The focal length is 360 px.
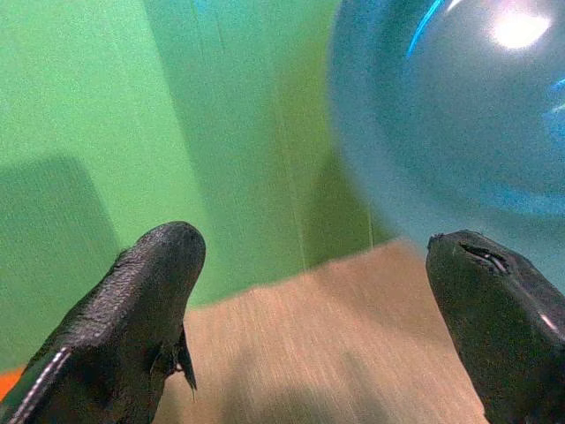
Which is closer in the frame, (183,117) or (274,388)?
(274,388)

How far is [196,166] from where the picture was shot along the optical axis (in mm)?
340

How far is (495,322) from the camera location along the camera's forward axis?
0.07 meters

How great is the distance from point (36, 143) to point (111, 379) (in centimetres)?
29.6

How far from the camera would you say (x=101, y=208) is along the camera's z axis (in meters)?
0.32

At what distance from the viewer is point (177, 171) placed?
1.100 ft

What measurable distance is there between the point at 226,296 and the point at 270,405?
0.460 feet

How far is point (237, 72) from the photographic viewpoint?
0.33 metres

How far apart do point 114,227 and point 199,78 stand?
0.15 metres

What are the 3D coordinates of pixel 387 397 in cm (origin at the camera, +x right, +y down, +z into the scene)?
(6.7, 12.2, 23.6)

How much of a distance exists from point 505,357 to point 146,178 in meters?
0.31

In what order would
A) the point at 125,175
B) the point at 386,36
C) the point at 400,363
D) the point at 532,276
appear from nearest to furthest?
the point at 532,276, the point at 386,36, the point at 400,363, the point at 125,175

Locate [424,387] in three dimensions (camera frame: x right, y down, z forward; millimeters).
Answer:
(92, 116, 237)

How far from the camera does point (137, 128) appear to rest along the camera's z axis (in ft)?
1.02

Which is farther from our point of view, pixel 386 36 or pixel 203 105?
pixel 203 105

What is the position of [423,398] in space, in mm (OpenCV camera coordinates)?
(88, 119, 230)

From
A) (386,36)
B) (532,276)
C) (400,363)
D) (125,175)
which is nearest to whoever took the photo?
(532,276)

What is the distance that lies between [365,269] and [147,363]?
0.33 metres

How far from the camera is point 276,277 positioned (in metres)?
0.39

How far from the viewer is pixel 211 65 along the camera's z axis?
0.32 metres

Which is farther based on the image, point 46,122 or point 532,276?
point 46,122

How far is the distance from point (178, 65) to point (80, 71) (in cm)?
7.6

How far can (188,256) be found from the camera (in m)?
0.09
